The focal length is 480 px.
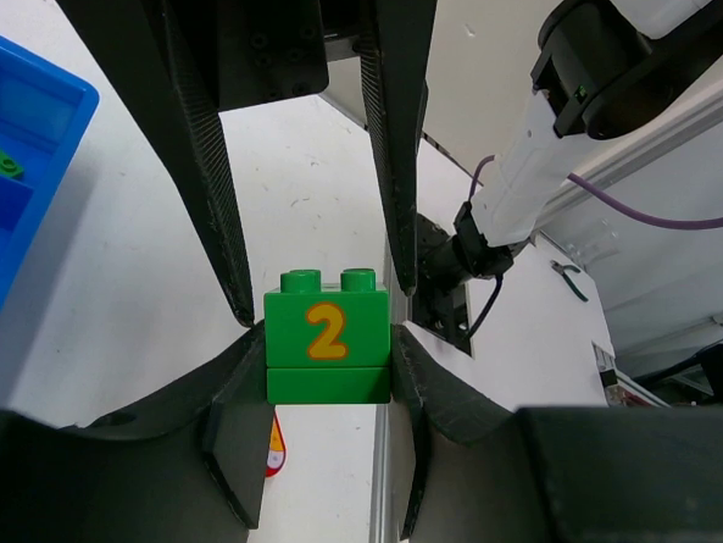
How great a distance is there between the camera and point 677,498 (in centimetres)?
3.0

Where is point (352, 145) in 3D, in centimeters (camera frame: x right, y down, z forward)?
(-1.3, -18.5, 70.9)

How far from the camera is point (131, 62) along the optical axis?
0.105m

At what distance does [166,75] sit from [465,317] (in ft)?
2.013

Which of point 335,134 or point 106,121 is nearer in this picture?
point 106,121

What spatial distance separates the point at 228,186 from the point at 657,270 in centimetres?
123.4

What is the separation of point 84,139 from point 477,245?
1.383 feet

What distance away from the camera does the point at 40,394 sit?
30.9 cm

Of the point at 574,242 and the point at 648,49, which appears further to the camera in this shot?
the point at 574,242

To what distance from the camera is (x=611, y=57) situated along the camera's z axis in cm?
32.2

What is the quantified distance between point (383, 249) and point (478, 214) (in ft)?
0.463

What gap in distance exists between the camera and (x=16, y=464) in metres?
0.038

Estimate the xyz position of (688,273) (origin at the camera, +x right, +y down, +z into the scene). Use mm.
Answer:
(780, 6, 1150)

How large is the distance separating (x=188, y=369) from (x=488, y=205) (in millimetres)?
346

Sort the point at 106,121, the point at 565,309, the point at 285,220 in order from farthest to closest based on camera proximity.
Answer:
the point at 565,309, the point at 285,220, the point at 106,121

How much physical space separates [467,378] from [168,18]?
57.9 centimetres

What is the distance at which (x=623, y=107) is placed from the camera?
1.095 feet

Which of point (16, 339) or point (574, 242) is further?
point (574, 242)

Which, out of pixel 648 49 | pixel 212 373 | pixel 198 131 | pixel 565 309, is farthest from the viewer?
pixel 565 309

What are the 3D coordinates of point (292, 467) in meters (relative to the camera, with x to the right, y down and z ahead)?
(-0.059, 0.168, 0.404)

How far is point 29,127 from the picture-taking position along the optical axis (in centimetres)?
36.6

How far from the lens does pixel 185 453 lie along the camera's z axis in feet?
0.219

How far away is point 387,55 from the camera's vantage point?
112 mm
